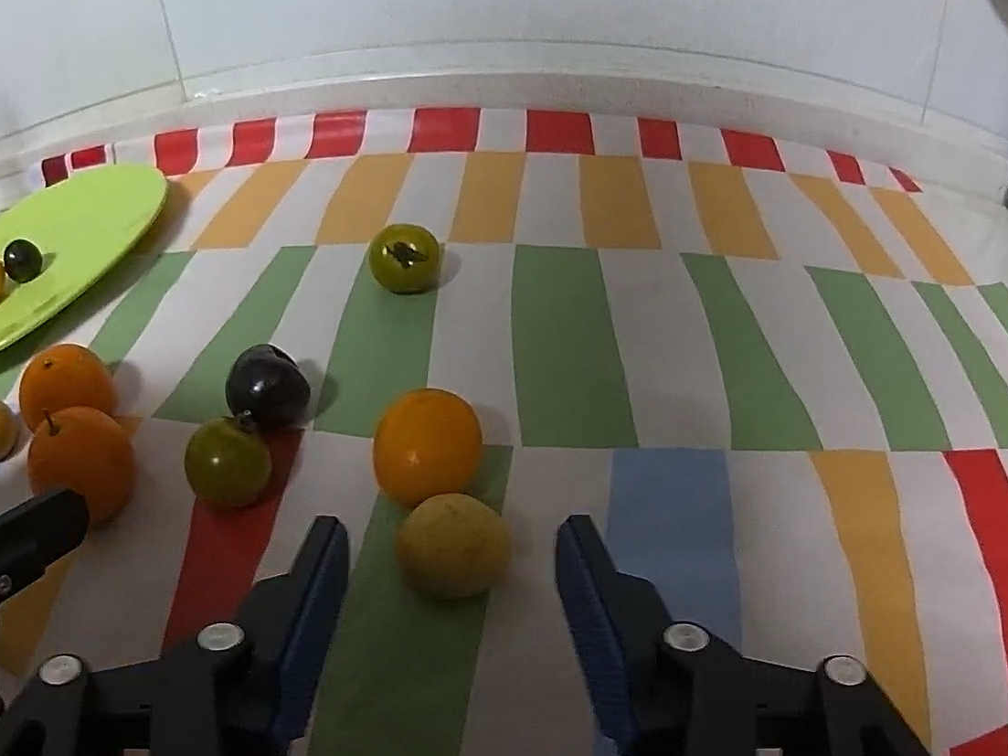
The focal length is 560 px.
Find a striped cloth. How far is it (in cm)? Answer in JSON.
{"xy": [755, 354], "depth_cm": 19.8}
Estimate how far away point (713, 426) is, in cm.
17.6
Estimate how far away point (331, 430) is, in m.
0.19
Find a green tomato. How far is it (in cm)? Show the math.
Position in the image: (405, 254)
Edges: (368, 258), (441, 258)
Span in the image = 441 − 368 = 73 px
Real span ≈ 3.0 cm
Depth = focal length × real span ÷ span in the image = 560 × 3.0 ÷ 73 = 23.0 cm
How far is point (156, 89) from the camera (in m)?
0.36
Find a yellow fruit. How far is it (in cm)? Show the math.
Position in the image: (450, 543)
Edges: (395, 546), (510, 546)
Span in the image = 510 − 395 = 115 px
Real span ≈ 2.9 cm
Depth = focal length × real span ÷ span in the image = 560 × 2.9 ÷ 115 = 14.1 cm
